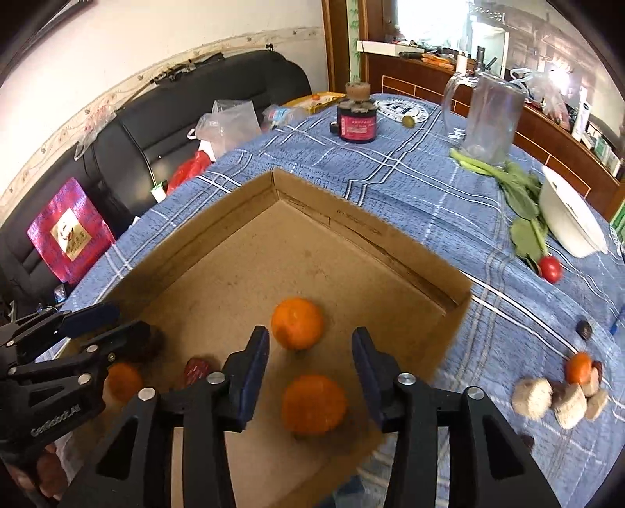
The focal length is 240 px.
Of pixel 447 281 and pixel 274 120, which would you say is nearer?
pixel 447 281

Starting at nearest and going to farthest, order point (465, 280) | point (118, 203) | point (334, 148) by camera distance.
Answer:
point (465, 280), point (334, 148), point (118, 203)

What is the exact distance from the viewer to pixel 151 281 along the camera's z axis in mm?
181

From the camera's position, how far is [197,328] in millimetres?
168

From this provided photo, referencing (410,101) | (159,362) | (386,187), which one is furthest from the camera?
(410,101)

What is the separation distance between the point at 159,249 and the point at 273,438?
0.17 metres

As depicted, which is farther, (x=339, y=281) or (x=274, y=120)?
(x=274, y=120)

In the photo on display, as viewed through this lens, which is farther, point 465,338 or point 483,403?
point 465,338

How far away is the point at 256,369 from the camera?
3.53 inches

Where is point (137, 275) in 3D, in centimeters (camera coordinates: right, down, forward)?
(-14.8, 0.5, 16.9)

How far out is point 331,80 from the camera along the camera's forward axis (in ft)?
3.46

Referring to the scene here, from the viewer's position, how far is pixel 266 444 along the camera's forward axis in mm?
120

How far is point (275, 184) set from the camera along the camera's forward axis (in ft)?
0.74

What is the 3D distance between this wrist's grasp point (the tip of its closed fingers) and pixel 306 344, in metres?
0.02

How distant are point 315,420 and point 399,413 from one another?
60 mm

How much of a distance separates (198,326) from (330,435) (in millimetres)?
124

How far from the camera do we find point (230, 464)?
0.11m

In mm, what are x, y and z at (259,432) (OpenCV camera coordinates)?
(-31, 103, 125)

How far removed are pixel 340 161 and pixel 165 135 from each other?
2.840 ft

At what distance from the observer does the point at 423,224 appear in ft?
0.68

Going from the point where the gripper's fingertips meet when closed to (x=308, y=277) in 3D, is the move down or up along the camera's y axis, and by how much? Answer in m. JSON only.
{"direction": "up", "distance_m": 0.031}

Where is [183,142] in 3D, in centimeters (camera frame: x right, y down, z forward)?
(-51.3, -51.9, 78.1)

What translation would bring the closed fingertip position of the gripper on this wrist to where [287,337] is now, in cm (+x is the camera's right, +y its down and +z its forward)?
(-1.4, 0.5, 1.2)

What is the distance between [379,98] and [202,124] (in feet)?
1.59

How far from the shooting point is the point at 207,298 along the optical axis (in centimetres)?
18.4

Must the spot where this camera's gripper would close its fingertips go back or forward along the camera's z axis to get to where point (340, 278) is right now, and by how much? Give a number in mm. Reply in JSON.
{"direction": "forward", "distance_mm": 55}

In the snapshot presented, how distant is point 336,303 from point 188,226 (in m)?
0.14
